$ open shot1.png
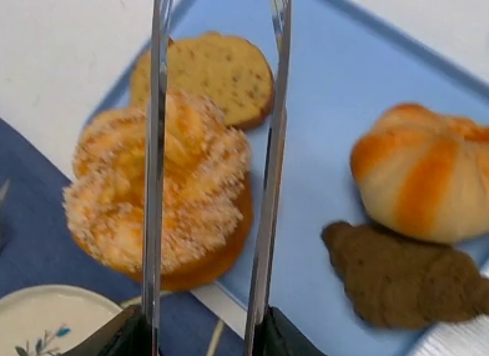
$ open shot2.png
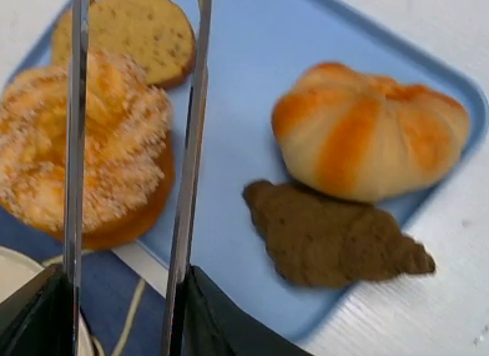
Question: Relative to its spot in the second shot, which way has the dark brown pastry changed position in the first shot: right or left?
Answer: Right.

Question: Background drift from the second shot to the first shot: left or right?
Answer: Right.

